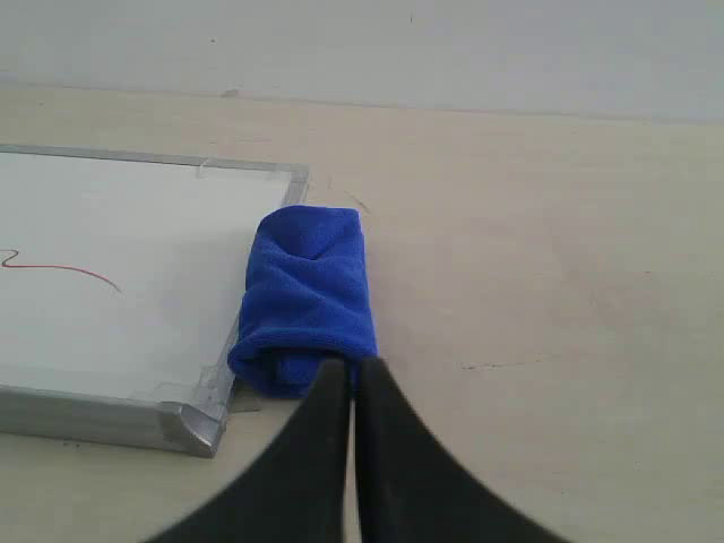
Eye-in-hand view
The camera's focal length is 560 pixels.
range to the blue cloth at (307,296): 33.3 cm.
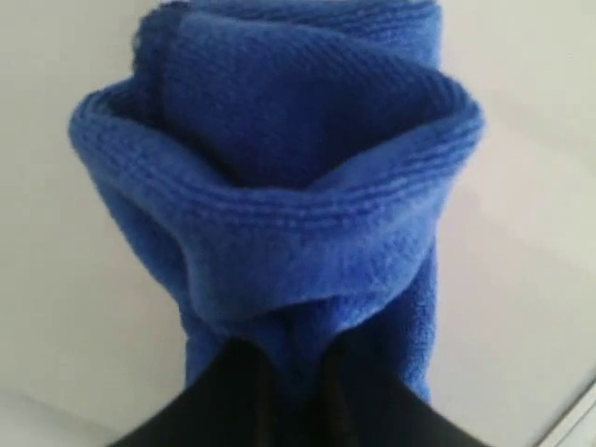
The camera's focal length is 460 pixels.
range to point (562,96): 10.8 cm.
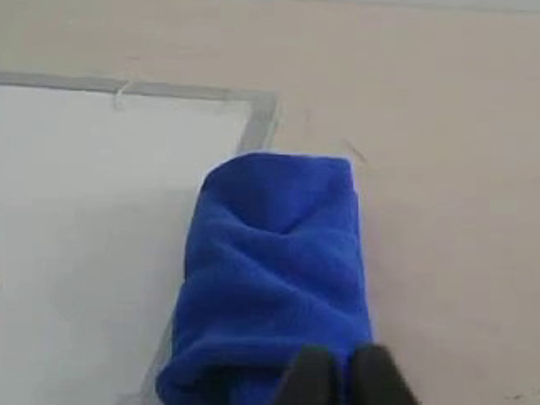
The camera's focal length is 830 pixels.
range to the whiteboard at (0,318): 39.2 cm.
